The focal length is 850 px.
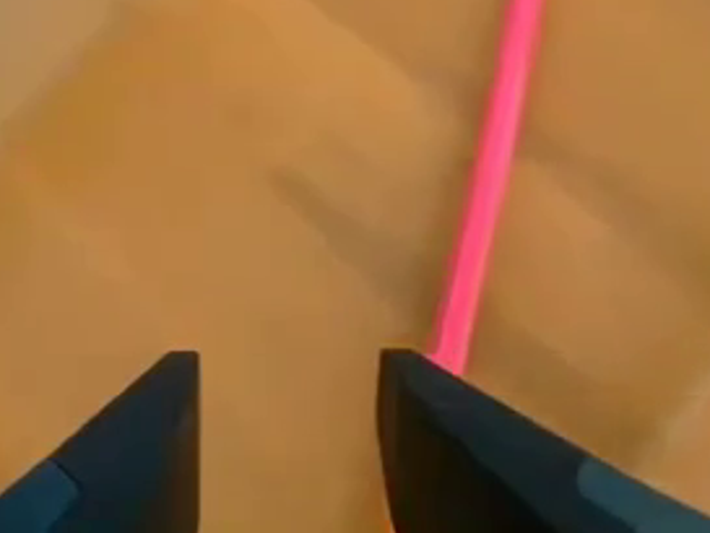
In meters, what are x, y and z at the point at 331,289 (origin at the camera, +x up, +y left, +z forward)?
(-0.005, 0.006, 0.205)

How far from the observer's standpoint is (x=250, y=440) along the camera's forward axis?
19.8 cm

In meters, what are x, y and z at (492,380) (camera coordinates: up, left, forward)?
(-0.026, -0.030, 0.199)

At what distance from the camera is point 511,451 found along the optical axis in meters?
0.080

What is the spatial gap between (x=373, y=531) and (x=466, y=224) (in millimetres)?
73

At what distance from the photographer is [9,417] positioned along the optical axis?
0.200 meters

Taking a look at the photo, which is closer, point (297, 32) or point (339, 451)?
point (339, 451)

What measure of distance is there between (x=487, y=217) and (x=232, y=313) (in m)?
0.064

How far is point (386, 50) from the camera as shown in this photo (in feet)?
0.712

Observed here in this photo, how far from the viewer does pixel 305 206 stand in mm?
209

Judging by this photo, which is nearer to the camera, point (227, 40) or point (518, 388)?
point (518, 388)

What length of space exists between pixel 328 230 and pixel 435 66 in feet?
0.163

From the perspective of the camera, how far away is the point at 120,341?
0.203 meters

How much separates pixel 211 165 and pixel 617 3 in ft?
0.352

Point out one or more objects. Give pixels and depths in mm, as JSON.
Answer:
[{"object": "pink pencil", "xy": [505, 110], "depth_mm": 210}]

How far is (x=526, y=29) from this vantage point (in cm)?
21.4

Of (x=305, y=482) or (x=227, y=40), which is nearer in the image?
(x=305, y=482)

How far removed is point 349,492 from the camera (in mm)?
195
